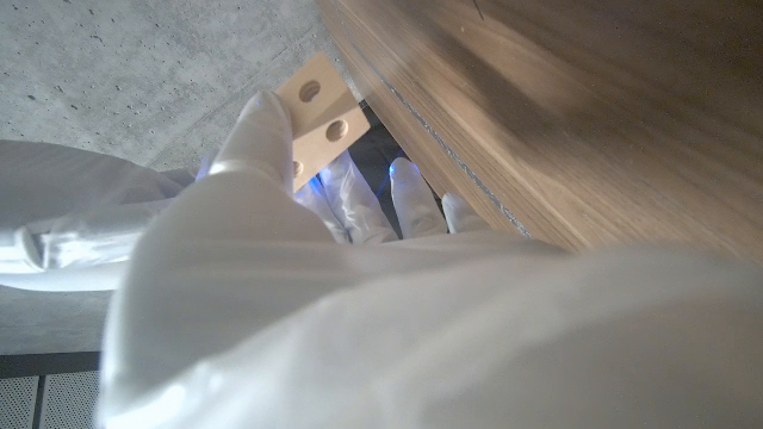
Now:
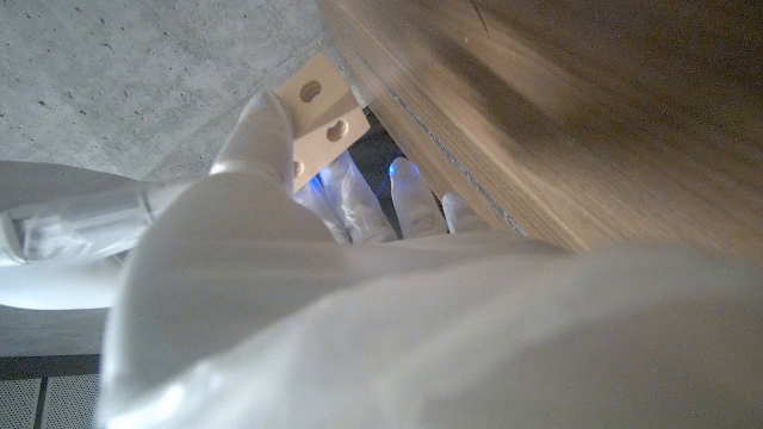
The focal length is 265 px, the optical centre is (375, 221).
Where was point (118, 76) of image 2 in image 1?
[109, 70]
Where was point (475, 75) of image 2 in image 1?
[471, 65]
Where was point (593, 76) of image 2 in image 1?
[589, 64]
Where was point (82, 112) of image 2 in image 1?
[73, 107]
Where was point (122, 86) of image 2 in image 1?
[113, 80]
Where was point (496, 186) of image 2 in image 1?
[493, 178]
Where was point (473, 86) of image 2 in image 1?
[470, 76]
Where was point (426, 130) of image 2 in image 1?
[422, 123]
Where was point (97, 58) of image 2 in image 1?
[87, 51]
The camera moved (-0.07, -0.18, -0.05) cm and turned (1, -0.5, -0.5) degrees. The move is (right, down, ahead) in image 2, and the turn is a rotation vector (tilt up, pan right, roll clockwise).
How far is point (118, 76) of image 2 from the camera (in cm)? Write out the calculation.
In image 1: (109, 70)
Lens distortion: small, but non-square pixels can throw off triangulation
Depth by eye ≈ 56.7 cm
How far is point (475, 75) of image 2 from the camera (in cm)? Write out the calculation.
In image 1: (471, 65)
Lens distortion: small, but non-square pixels can throw off triangulation
Depth by eye ≈ 19.5 cm
